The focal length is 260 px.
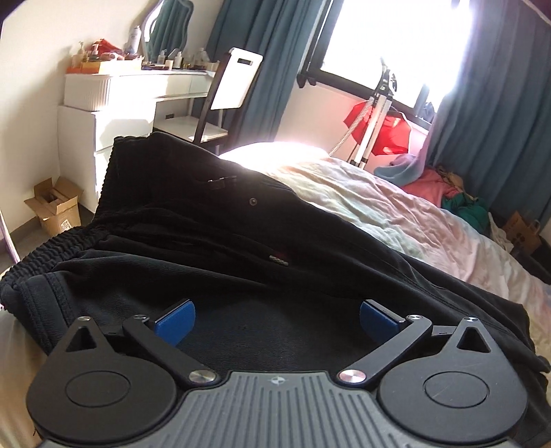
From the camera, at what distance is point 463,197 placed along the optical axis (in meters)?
1.271

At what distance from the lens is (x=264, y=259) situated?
305 millimetres

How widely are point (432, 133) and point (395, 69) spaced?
1.525 ft

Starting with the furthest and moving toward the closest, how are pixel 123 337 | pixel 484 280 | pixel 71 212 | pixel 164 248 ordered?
pixel 71 212
pixel 484 280
pixel 164 248
pixel 123 337

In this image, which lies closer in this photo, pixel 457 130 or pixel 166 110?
pixel 457 130

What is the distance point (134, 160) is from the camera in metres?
0.341

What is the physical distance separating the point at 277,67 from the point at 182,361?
6.476 feet

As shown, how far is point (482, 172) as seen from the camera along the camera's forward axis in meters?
1.339

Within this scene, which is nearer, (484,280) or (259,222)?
(259,222)

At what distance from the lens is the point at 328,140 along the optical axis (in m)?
1.799

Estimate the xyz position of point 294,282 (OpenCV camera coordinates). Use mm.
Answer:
(20, 51, 296)

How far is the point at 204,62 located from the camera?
1.411 metres

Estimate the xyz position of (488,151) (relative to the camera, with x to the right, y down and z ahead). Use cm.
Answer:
(145.9, -60.8, 125.4)

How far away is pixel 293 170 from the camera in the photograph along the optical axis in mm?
627

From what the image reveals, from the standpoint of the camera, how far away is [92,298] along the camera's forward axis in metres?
0.181

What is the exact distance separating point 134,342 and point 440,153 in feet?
5.849

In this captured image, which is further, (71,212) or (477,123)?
(477,123)

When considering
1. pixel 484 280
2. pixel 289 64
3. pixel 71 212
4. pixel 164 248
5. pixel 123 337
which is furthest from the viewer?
pixel 289 64

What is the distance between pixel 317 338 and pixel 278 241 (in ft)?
0.440

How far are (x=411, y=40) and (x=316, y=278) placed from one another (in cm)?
204.1

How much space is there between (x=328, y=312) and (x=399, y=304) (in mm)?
95

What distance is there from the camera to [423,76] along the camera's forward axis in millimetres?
1410

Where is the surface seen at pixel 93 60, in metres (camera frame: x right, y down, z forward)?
(-0.811, -0.782, 0.694)
